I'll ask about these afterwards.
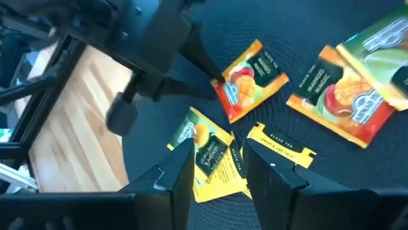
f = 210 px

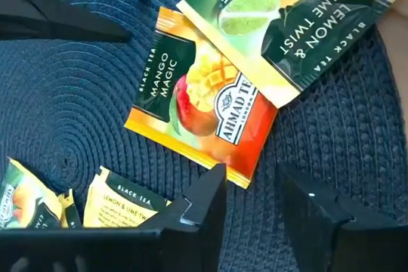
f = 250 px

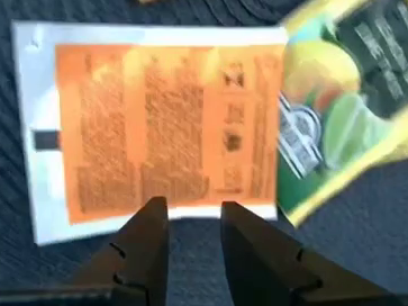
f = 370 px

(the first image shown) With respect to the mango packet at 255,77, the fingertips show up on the left side of the frame.
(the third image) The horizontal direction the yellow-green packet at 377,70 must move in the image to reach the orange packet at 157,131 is left.
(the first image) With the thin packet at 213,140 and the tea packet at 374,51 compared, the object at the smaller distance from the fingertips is the thin packet.
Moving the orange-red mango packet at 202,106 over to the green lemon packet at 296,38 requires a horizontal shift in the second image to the right.
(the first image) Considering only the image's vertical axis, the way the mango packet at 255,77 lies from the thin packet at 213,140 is up.
